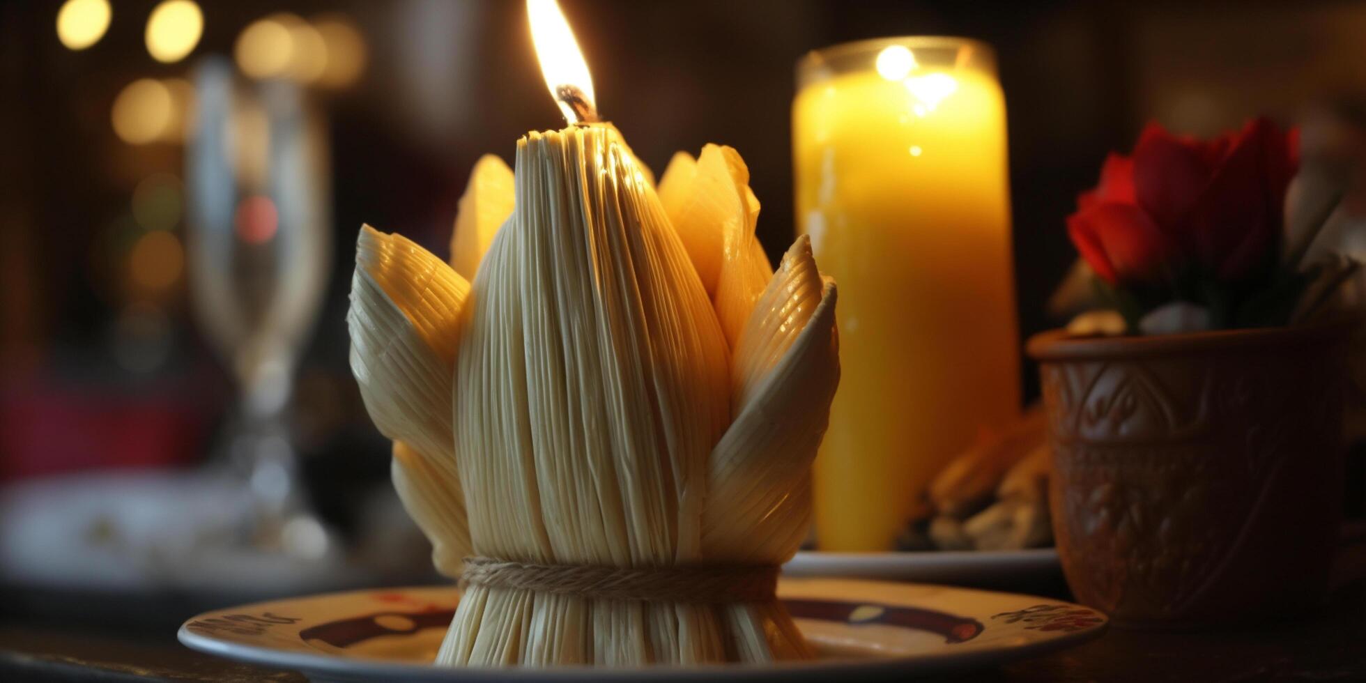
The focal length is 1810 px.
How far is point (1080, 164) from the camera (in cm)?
77.7
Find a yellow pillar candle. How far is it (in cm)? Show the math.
Location: (907, 267)
Endpoints: (891, 546), (907, 41)
Size in pixels = sqrt((907 - 891)^2 + (546 - 41)^2) = 505 px
Physical size: about 15.2 cm
Depth = focal length * physical size / size in pixels = 1810 * 15.2 / 505 = 54.5 cm
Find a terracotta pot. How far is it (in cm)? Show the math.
Location: (1195, 470)
Endpoints: (1054, 519), (1340, 421)
Size in pixels = sqrt((1340 - 1054)^2 + (519 - 421)^2) = 302 px
Physical size: about 7.4 cm
Depth = focal length * physical size / size in pixels = 1810 * 7.4 / 302 = 44.4 cm
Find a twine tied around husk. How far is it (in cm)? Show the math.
Location: (630, 582)
Endpoints: (461, 574), (775, 587)
Size in pixels = sqrt((775 - 461)^2 + (587 - 574)^2) = 314 px
Physical size: about 6.5 cm
Depth = focal length * physical size / size in pixels = 1810 * 6.5 / 314 = 37.5 cm
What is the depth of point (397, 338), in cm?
37.4
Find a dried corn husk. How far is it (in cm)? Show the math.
Location: (630, 409)
Endpoints: (601, 663), (617, 134)
Size in pixels = sqrt((617 - 601)^2 + (663 - 134)^2) = 529 px
Physical size: about 10.9 cm
Depth = focal length * physical size / size in pixels = 1810 * 10.9 / 529 = 37.3 cm
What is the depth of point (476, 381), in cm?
37.8
